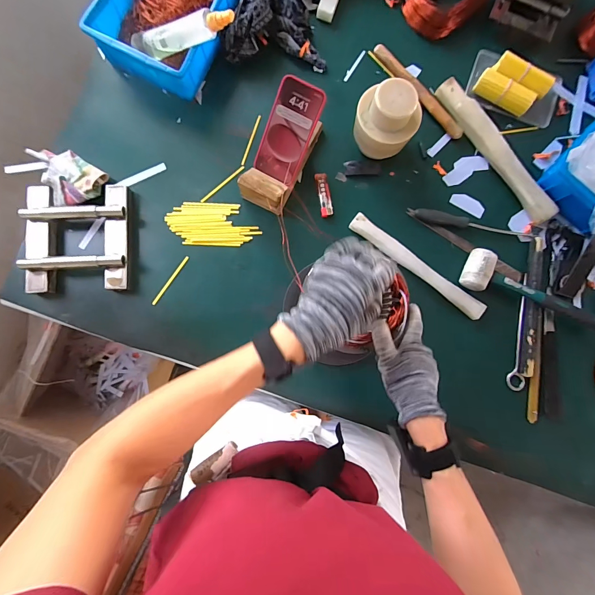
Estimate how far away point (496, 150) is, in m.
0.621
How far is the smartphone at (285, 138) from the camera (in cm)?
58.2
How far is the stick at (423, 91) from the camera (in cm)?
65.8
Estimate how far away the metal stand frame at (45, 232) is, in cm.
60.0
